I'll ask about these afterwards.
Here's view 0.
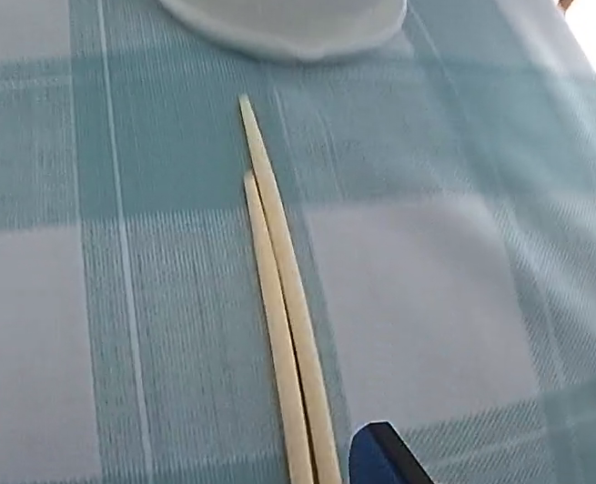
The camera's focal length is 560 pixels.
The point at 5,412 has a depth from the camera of 12.9 cm.
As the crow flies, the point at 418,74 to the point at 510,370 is 12.4 cm.
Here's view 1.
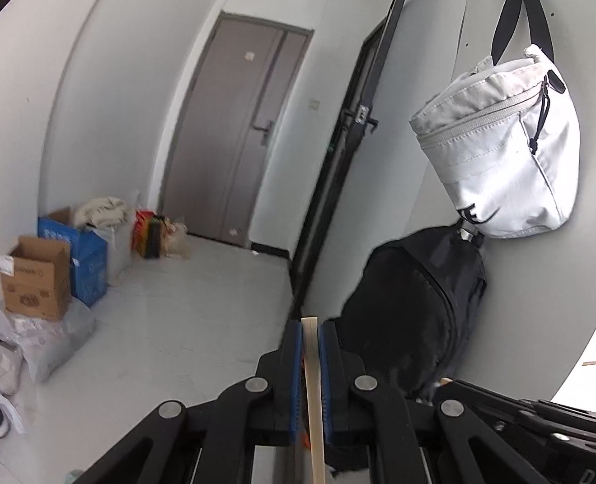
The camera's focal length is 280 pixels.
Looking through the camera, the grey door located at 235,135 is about 214.0 cm away.
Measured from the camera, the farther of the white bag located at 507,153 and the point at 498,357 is the point at 498,357.
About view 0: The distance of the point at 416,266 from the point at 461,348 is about 3.1 cm.
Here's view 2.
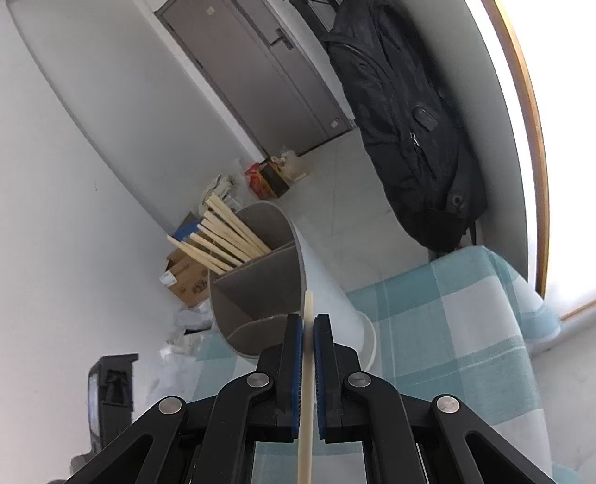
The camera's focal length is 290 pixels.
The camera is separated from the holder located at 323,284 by 22.6 cm.
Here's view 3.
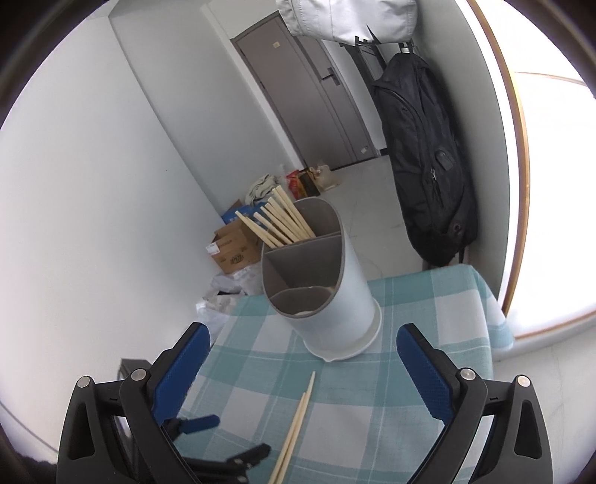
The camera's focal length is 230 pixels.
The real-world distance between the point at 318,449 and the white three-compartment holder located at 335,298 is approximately 17.5 cm.
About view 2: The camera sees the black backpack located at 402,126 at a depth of 34.1 cm.
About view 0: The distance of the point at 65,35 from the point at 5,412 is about 14.0 cm.
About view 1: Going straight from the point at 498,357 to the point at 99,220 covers 139.4 cm.
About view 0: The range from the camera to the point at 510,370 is 18.0 cm.
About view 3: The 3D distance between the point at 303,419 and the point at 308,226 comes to 23.9 cm.
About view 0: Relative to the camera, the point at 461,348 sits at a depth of 17.8 cm.
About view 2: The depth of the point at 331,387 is 7.5 cm.
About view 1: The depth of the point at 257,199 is 231.0 cm.
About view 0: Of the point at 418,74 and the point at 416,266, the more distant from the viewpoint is the point at 418,74.
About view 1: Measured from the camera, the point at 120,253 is 119.4 cm away.
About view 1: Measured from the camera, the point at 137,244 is 160.2 cm away.
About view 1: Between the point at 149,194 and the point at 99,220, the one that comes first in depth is the point at 99,220.
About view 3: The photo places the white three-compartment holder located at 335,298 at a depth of 21.5 cm.
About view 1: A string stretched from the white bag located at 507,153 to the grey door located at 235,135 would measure 219.5 cm.
